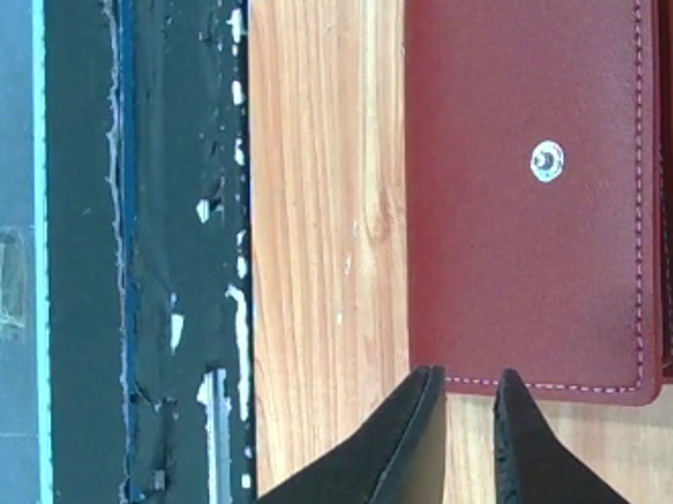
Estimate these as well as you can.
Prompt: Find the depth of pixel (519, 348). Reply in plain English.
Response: The distance between the lens and pixel (519, 348) is 193 millimeters.

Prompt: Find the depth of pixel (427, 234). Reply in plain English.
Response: The distance between the lens and pixel (427, 234) is 216 millimeters.

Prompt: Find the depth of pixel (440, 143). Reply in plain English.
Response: The distance between the lens and pixel (440, 143) is 214 millimeters.

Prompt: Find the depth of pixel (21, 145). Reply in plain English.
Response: The distance between the lens and pixel (21, 145) is 399 millimeters.

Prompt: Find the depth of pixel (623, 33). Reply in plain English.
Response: The distance between the lens and pixel (623, 33) is 176 millimeters.

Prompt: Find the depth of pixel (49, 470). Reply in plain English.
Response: The distance between the lens and pixel (49, 470) is 377 millimeters.

